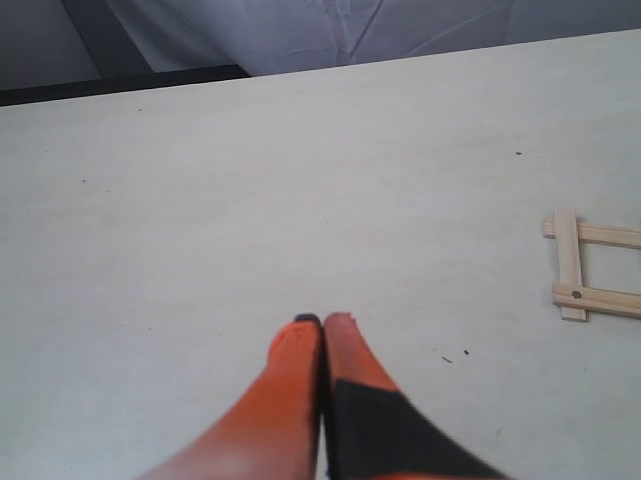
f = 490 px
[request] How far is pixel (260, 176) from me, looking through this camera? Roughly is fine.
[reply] 56 cm.
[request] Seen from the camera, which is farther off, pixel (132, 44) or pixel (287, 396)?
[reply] Pixel (132, 44).
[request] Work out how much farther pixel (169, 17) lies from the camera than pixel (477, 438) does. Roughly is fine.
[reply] 49 cm.
